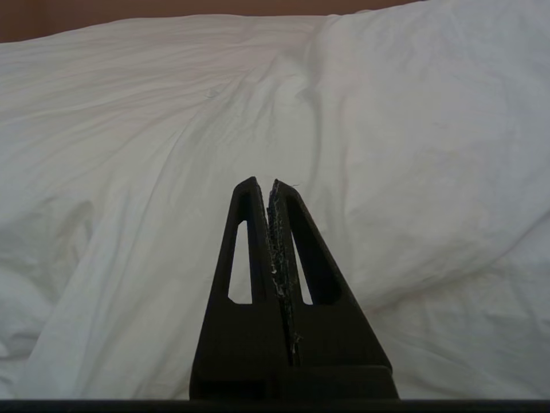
is the spot at pixel (443, 350) further away than 0.86 metres from cam
Yes or no?
Answer: no
Can you tell how far the spot at pixel (534, 203) is from the camera?
Answer: about 0.349 metres
What's the range from the camera to the spot at pixel (171, 386)?
Answer: about 0.276 metres
For this image, determine the depth of the spot at pixel (136, 310).
Answer: about 0.285 metres
The spot at pixel (442, 232) — depth?
Answer: about 0.335 metres
